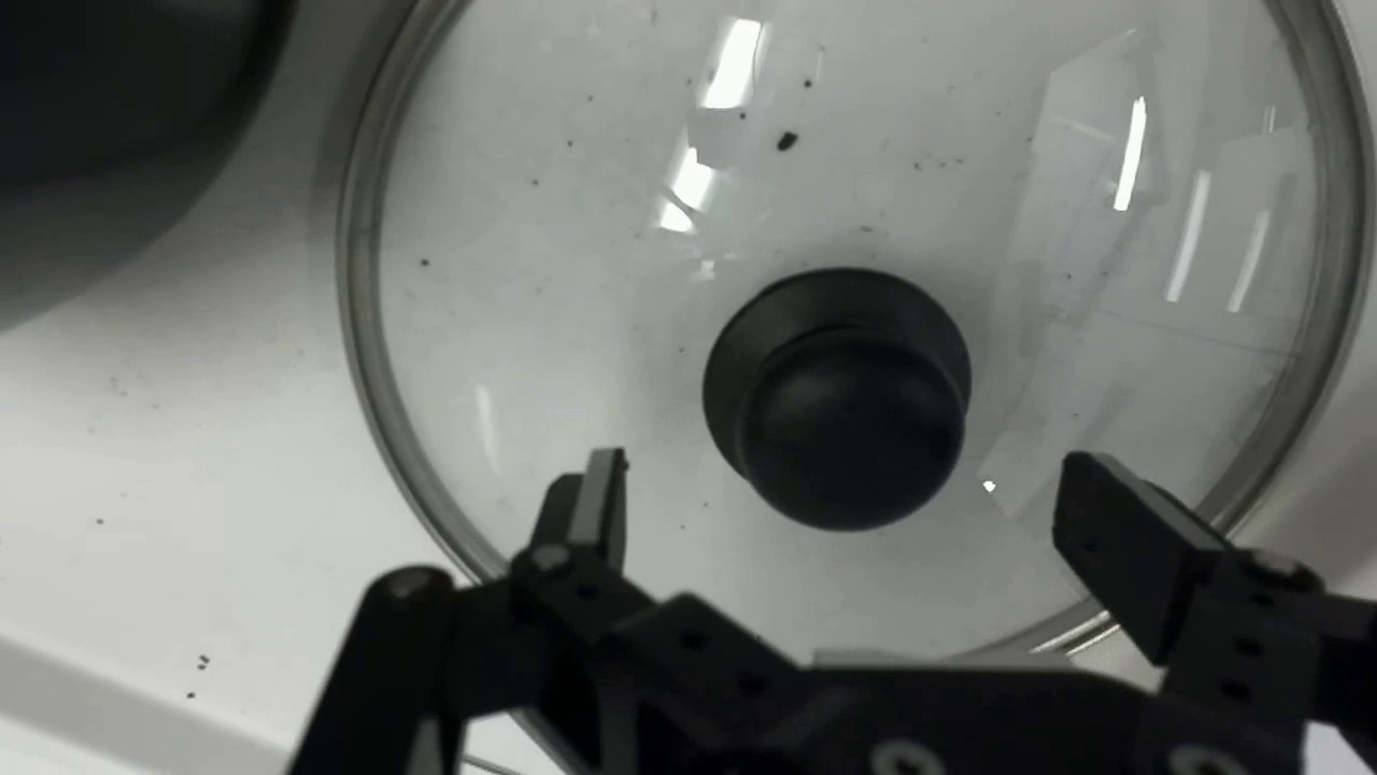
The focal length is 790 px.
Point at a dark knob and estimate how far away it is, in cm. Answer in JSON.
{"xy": [839, 362], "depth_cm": 17.6}
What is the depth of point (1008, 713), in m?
0.090
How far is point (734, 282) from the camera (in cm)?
20.7
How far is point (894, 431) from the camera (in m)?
0.177
